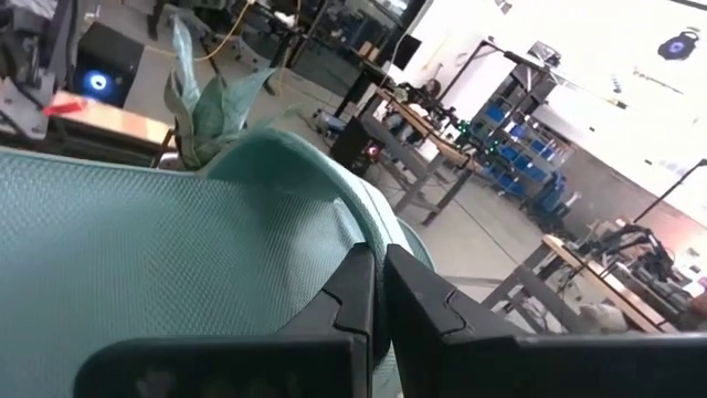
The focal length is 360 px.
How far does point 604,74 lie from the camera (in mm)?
4332

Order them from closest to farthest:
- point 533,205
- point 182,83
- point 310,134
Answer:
1. point 182,83
2. point 310,134
3. point 533,205

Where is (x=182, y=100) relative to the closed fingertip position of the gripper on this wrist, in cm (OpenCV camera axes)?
(-19.6, -12.3, 28.6)

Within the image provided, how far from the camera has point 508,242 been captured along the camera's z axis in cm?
477.4

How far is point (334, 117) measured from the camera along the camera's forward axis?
423.7 centimetres

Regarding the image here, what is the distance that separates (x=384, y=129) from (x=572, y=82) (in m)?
2.81

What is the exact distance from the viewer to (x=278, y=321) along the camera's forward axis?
12.2cm

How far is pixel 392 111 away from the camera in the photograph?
12.138 feet

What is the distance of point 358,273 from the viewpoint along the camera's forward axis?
8.3 cm

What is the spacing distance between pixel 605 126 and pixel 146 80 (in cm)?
513.3

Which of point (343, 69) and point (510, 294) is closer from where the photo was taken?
point (510, 294)

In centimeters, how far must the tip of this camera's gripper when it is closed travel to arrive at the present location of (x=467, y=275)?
335.2

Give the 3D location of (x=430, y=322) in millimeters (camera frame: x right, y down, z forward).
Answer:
(14, 23, 66)

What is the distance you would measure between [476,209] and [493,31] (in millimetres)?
2516

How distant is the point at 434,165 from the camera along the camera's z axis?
3.34 m

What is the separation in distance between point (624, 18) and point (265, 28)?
158.08 inches

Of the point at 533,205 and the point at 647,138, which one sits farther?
the point at 533,205

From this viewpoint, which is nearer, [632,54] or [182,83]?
[182,83]

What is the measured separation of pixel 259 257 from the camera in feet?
0.42

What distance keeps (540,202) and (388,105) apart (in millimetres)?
3265

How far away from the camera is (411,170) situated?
11.322ft

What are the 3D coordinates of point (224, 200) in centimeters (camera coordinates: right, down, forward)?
(-4.7, 0.2, 13.4)

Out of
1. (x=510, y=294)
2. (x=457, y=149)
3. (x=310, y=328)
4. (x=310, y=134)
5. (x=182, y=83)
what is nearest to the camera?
(x=310, y=328)

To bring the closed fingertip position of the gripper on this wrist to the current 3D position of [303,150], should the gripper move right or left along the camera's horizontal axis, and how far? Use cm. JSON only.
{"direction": "left", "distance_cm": 2.7}

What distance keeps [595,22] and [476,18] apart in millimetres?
1507

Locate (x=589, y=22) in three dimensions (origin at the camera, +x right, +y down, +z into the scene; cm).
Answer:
(277.6, -201.6, 417.1)

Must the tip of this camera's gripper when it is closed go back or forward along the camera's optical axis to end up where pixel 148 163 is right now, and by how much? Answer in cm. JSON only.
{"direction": "forward", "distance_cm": 42.5}
